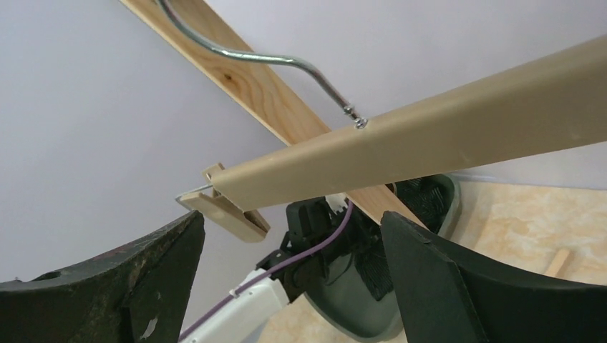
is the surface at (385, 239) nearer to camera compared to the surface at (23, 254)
yes
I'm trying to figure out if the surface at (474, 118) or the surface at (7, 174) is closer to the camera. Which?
the surface at (474, 118)
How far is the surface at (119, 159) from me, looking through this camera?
about 0.608 meters
